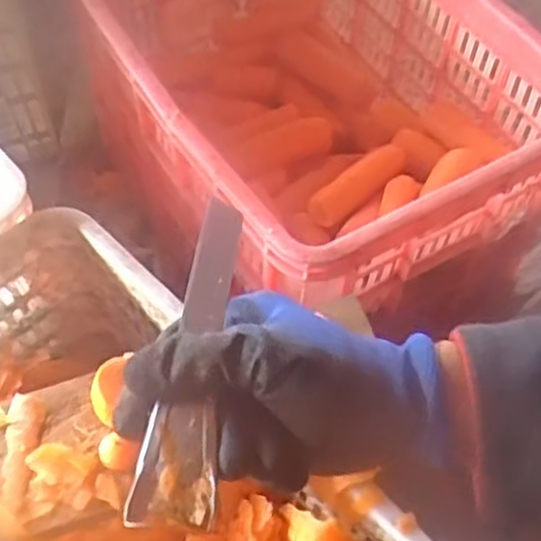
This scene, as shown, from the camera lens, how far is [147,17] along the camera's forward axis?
0.925 meters

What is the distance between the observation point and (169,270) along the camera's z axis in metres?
0.899

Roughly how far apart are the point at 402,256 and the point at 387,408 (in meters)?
0.388

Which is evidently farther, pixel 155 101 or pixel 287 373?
pixel 155 101

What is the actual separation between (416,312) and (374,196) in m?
0.139

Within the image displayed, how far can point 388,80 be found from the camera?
998mm

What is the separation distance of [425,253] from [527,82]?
200mm

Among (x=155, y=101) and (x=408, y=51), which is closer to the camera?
(x=155, y=101)

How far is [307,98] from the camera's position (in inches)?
38.93

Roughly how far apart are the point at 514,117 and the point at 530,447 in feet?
1.803

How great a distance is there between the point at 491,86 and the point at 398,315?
0.847ft

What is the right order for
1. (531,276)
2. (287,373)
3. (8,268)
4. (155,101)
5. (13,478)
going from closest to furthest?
(287,373)
(13,478)
(8,268)
(155,101)
(531,276)

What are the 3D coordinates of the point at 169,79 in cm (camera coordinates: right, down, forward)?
(-12.4, -23.4, 95.5)

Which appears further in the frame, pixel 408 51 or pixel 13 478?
pixel 408 51

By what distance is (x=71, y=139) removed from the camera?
3.474 feet

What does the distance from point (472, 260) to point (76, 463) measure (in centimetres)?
46.2

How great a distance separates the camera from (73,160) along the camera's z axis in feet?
3.511

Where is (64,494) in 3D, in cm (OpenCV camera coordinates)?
(-13.4, 14.6, 48.8)

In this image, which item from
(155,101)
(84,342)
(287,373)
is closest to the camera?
(287,373)

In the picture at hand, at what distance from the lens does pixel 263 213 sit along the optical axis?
625 millimetres

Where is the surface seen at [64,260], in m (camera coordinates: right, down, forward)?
(-0.184, -0.008, 0.680)

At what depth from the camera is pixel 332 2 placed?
989 mm

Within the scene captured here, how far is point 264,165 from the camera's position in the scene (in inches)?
36.94
